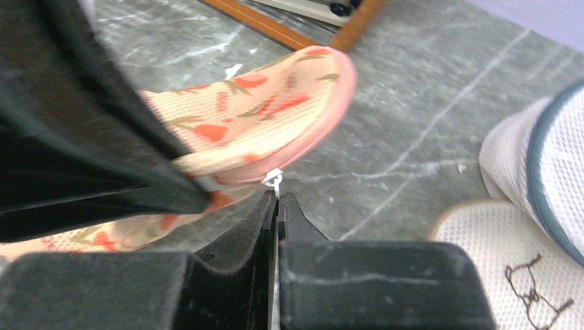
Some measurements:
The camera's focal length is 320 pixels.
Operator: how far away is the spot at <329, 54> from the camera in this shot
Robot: Looking through the camera, the spot at <329, 54> is about 0.185 meters away.
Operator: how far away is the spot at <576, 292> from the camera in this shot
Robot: Looking through the camera, the spot at <576, 292> is about 0.244 meters away.
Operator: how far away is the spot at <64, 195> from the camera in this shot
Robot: Looking through the camera, the spot at <64, 195> is about 0.106 meters away.
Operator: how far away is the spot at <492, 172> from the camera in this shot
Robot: Looking through the camera, the spot at <492, 172> is about 0.275 meters away.
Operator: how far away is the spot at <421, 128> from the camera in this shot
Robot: Looking through the camera, the spot at <421, 128> is about 0.340 meters away.
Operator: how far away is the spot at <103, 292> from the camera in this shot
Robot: Looking through the camera, the spot at <103, 292> is about 0.031 meters away.
